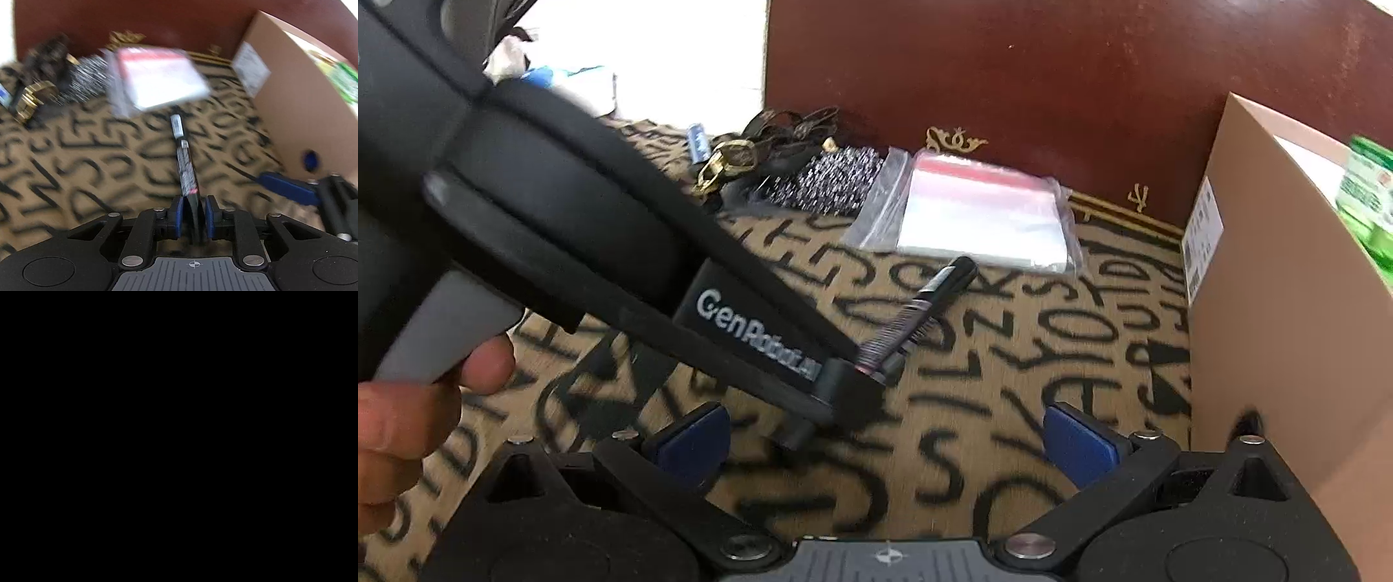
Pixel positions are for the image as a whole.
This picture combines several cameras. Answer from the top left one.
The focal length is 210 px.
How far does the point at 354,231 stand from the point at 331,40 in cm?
41.4

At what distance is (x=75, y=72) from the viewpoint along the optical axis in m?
0.184

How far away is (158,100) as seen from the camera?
219mm

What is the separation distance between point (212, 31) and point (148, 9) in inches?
4.10

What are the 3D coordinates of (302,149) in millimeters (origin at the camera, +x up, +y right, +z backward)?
(-4, 139, -203)

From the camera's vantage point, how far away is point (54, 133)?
16.8cm

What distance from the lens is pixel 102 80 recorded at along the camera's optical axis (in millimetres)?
204

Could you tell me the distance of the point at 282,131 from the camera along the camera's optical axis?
0.761ft

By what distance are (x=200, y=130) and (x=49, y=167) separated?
15.5 cm

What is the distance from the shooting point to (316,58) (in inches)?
11.46

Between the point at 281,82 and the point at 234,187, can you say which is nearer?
the point at 234,187

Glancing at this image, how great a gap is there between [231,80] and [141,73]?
0.501 ft

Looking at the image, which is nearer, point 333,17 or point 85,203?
point 85,203

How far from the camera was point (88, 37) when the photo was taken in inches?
9.42

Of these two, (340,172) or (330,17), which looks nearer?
(340,172)

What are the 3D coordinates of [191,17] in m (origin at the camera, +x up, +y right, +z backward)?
(0.183, 0.014, -0.253)

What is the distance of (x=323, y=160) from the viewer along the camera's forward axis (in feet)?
0.573
